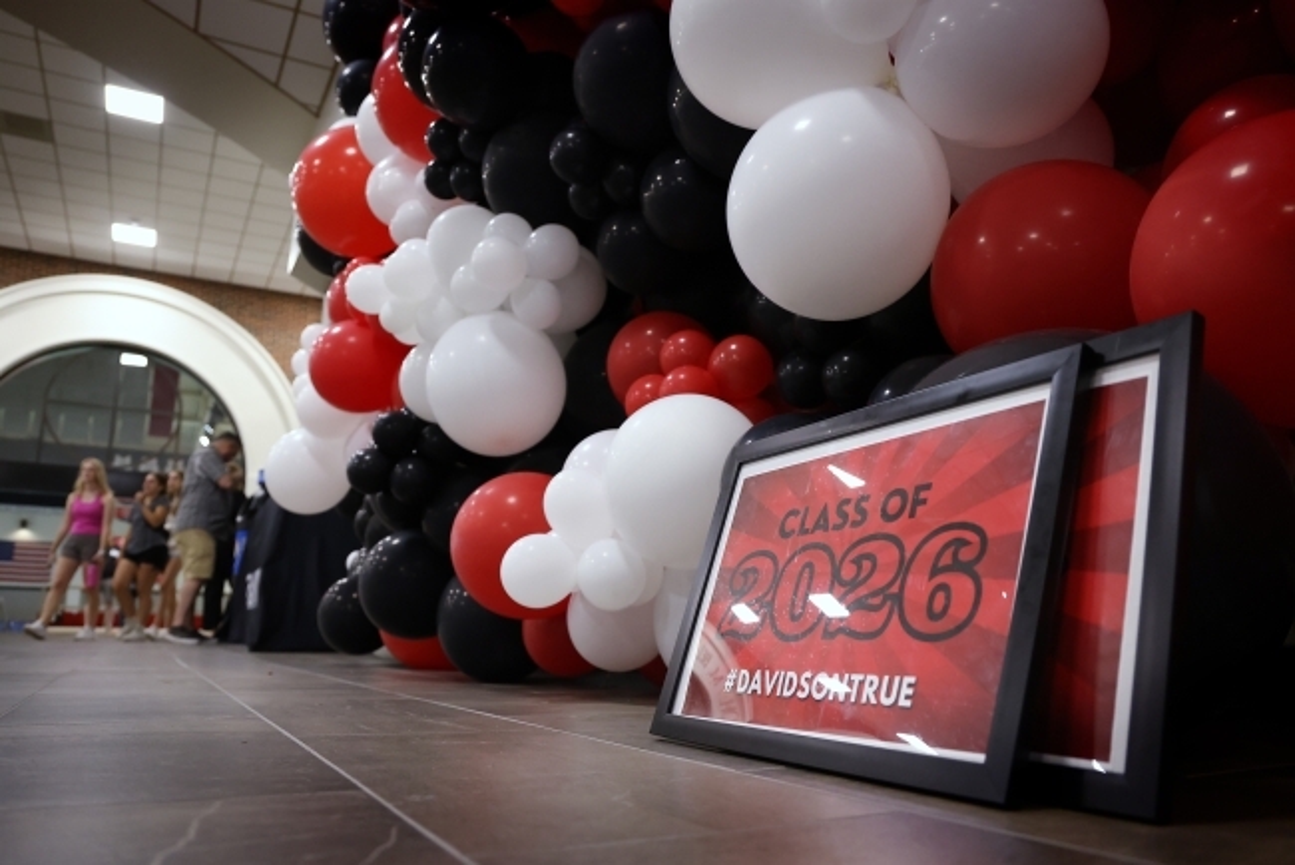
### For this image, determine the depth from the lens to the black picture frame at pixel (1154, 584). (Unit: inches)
42.4

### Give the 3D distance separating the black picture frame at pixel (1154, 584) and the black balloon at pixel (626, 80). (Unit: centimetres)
124.5

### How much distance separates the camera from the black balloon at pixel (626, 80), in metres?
2.000

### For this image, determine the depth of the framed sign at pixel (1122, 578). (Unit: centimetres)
110.9

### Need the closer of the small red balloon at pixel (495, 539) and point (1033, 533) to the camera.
point (1033, 533)

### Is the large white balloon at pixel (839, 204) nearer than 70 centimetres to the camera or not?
no

